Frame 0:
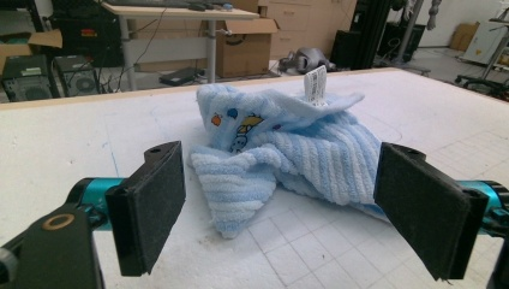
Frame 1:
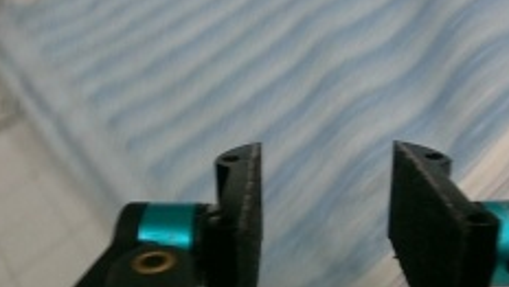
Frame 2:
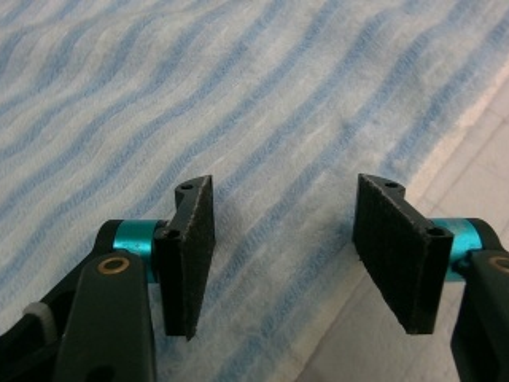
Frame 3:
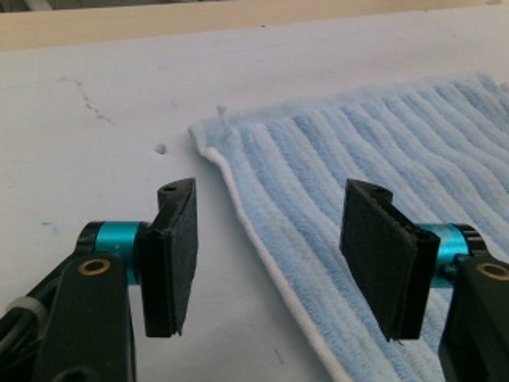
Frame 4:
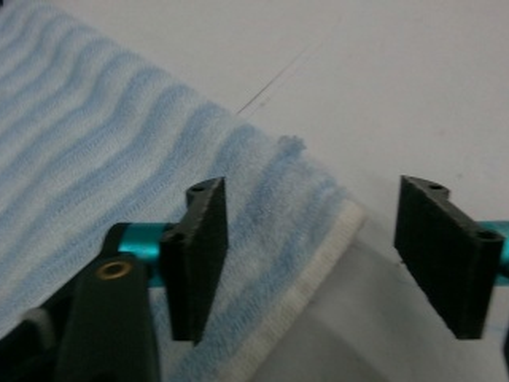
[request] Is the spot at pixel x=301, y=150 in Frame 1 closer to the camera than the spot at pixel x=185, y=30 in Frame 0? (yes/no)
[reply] Yes.
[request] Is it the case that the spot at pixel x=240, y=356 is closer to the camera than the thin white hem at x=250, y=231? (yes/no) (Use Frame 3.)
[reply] Yes.
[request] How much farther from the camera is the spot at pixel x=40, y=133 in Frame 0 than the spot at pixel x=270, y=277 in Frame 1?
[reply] 4.5 in.
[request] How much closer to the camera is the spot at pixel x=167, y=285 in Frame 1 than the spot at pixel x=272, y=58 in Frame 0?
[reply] 109.5 in.
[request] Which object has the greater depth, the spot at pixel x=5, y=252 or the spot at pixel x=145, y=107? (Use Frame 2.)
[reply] The spot at pixel x=145, y=107.
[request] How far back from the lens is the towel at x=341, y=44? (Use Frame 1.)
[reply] 8.4 in.
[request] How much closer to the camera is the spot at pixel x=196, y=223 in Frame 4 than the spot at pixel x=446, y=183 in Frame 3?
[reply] 5.1 in.
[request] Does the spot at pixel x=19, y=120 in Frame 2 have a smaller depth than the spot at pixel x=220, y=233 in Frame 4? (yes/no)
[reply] No.
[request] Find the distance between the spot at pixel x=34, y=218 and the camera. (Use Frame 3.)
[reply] 5.1 in.
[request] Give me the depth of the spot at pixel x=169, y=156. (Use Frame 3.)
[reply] 6.5 in.
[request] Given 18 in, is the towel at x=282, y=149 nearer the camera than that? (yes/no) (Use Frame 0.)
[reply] Yes.
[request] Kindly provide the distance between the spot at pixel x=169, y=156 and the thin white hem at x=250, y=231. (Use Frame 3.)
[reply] 2.1 in.
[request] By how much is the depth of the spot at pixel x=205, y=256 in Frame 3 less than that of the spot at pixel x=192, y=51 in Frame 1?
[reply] 3.7 in.
